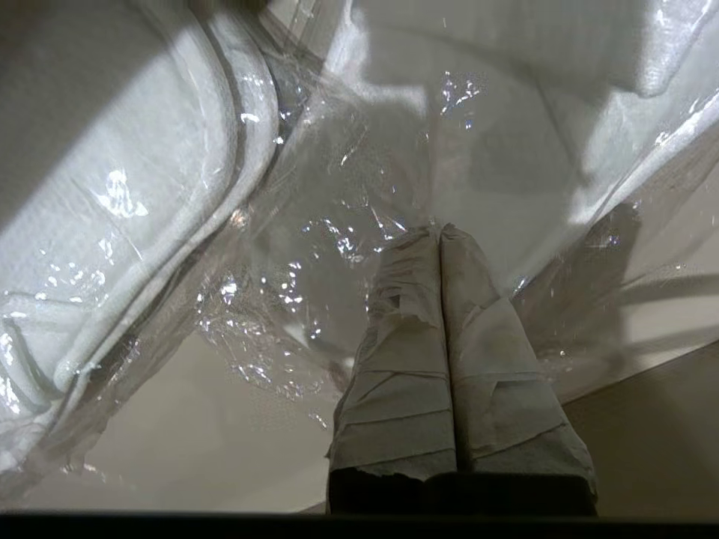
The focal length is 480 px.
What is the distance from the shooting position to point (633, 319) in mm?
166

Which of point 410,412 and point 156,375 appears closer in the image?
point 410,412

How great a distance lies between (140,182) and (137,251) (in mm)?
24

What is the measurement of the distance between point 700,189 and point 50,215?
0.654 ft

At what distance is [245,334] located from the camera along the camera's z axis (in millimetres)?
186

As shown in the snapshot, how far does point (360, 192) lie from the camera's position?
144 millimetres

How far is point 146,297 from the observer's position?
0.173 metres

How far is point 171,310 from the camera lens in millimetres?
183

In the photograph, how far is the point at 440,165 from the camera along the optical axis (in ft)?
0.449

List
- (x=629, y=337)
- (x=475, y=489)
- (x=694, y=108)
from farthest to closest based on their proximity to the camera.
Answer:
(x=629, y=337) > (x=694, y=108) > (x=475, y=489)

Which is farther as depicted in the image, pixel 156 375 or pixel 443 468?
pixel 156 375

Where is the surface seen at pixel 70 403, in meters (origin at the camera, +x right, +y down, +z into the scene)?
(-0.122, 0.057, 0.213)

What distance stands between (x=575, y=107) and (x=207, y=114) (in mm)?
100

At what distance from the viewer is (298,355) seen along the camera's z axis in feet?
0.612

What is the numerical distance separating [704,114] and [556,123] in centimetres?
3.7

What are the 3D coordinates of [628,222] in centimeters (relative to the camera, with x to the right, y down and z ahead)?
(8.2, -1.4, 14.1)

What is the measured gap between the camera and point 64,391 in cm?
19.6

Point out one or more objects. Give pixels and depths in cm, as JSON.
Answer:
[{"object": "white slippers", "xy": [63, 209], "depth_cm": 15.4}]
